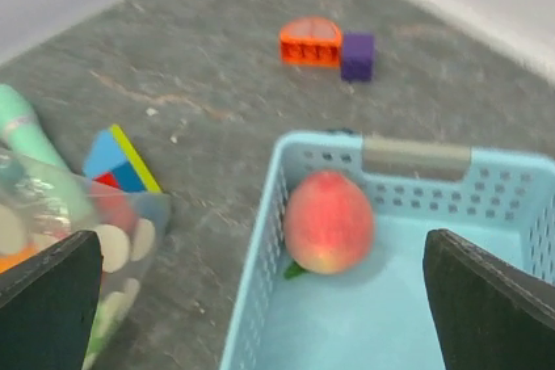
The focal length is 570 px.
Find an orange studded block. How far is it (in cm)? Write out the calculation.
Pixel: (310, 40)
Edge pixels: (279, 38), (342, 44)
Size in pixels = sqrt((342 - 279)**2 + (44 - 38)**2) = 63 px
Physical size ~ 6.5 cm
Distance = focal length * physical size / size in pixels = 570 * 6.5 / 63 = 58.8 cm
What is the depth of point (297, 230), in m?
0.417
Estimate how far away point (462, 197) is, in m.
0.442
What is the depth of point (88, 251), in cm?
13.6
